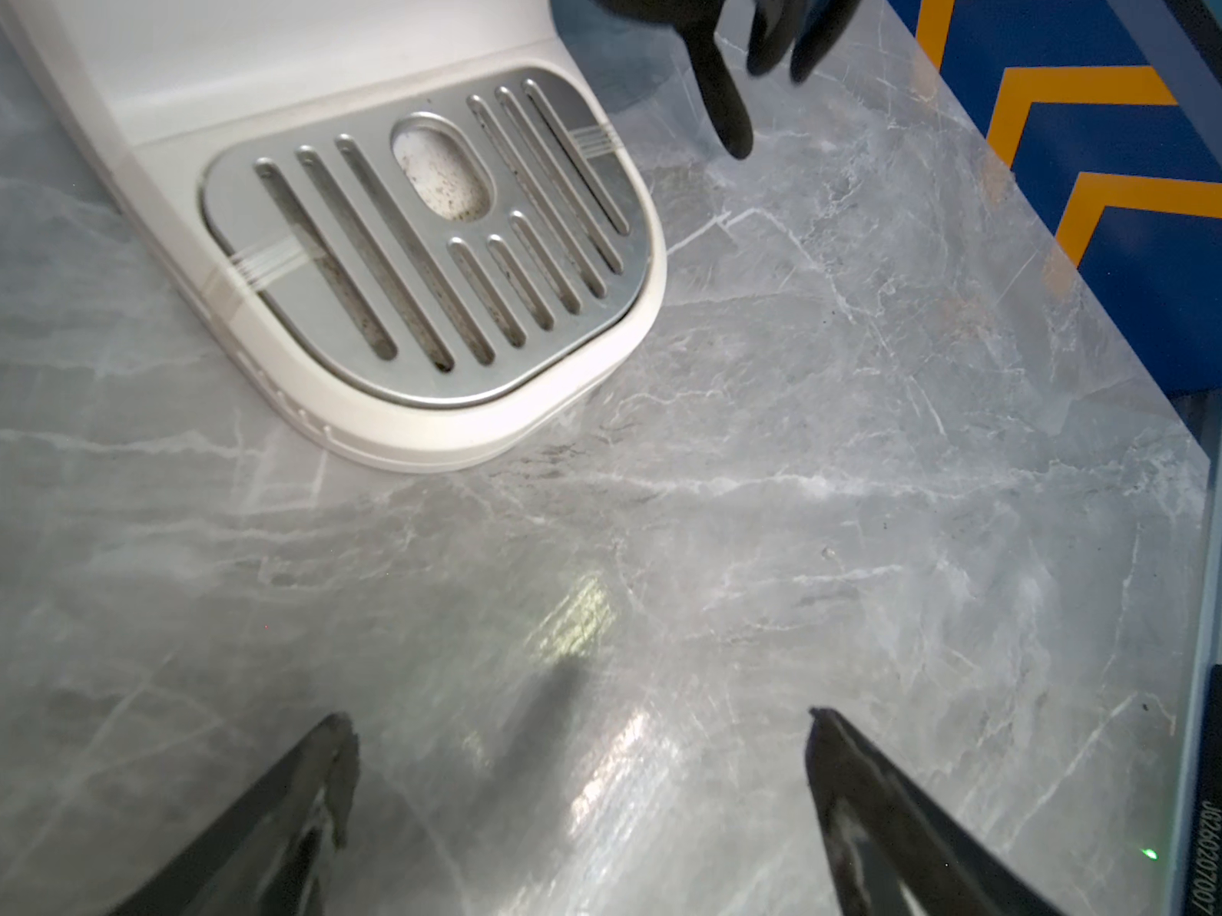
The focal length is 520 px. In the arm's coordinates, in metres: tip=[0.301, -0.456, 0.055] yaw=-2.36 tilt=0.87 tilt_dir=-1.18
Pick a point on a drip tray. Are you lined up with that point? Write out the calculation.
Drip tray: at (435, 226)
Where the gripper would land if lowered vertically: (527, 712)
Gap right in the picture ≈ -0.034 m
Gap up in the picture ≈ 0.103 m
Picture right, in the arm's axes = (cos(yaw), sin(yaw)) = (cos(-2.36), sin(-2.36)) = (-0.710, -0.704)
Picture up, in the arm's axes = (-sin(yaw), cos(yaw)) = (0.704, -0.710)
Move = gap right × picture right + gap up × picture up = -0.034 × (-0.710, -0.704) + 0.103 × (0.704, -0.710) = (0.097, -0.049) m
Goal = tip + move = (0.301, -0.456) + (0.097, -0.049) = (0.398, -0.505) m
Length of the move = √(0.097² + (-0.049)²) = 0.109 m
Lined up (within 0.02 m)? 0.109 ≥ 0.02, so no
